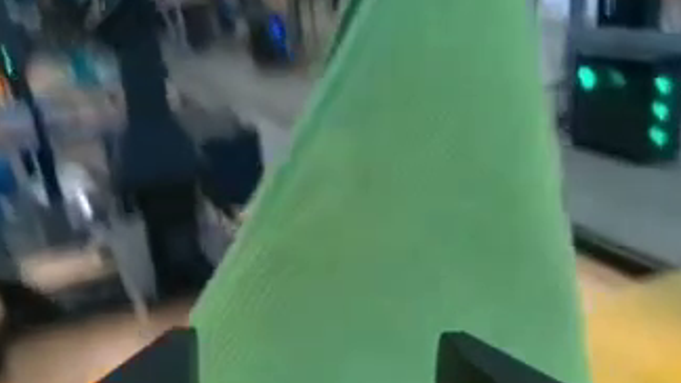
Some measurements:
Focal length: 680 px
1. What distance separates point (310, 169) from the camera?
0.17 meters
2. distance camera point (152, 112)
0.60 meters
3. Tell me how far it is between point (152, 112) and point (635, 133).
3.32 meters
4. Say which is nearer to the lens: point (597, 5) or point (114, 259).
point (114, 259)
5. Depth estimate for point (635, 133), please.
3.52 meters
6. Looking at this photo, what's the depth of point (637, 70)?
3.45 meters
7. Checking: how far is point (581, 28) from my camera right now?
3.57 meters
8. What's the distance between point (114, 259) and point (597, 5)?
3.11 meters
